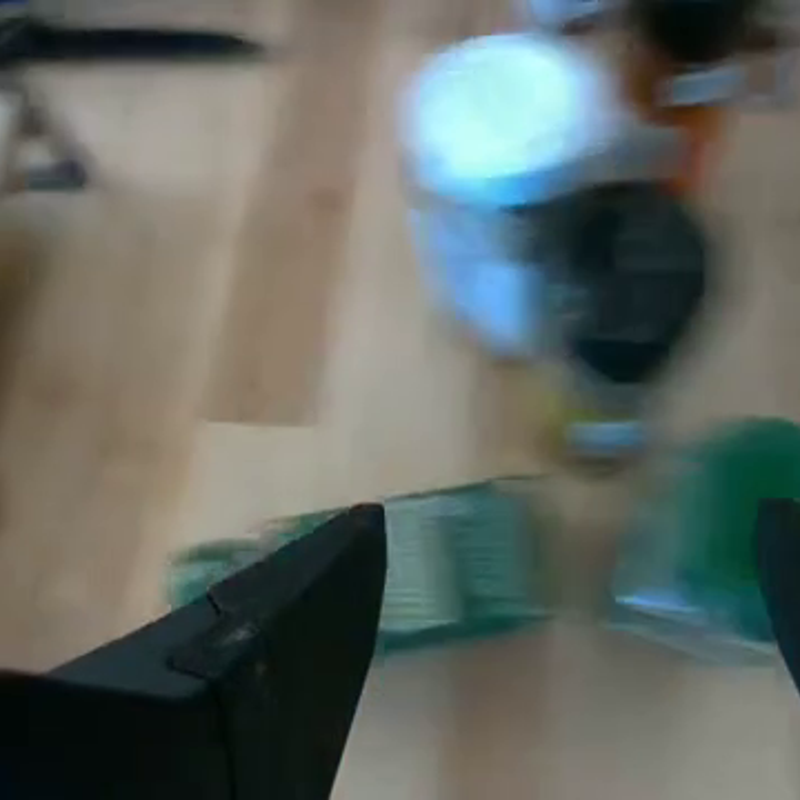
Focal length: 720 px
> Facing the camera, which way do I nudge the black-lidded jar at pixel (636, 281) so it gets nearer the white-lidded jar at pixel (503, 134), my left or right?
right
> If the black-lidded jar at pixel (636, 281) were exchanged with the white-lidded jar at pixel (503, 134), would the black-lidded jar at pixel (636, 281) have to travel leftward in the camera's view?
yes
